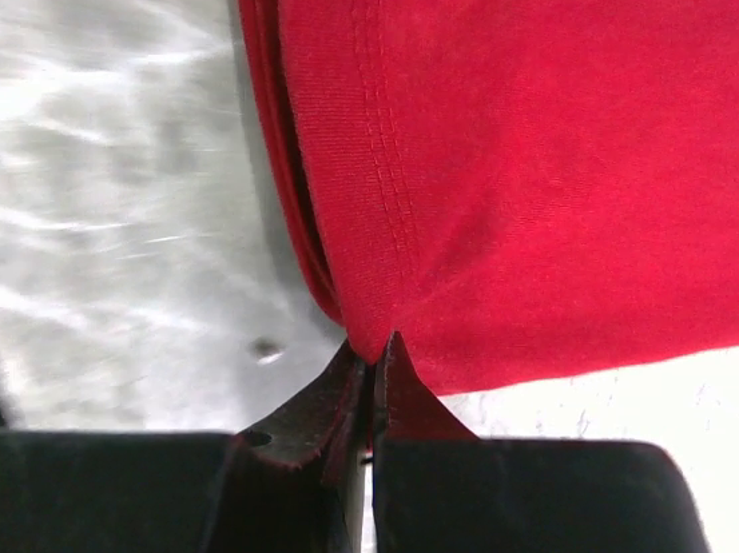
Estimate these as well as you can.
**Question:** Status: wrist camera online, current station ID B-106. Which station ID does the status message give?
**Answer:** The station ID is B-106.

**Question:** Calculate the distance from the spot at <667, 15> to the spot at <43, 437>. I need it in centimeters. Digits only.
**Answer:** 15.9

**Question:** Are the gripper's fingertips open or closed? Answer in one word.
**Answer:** Closed

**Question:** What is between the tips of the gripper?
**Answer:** The edge of the red fabric

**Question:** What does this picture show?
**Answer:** A dark two-fingered gripper is pinching the edge of a piece of red stitched fabric above a pale, shiny surface.

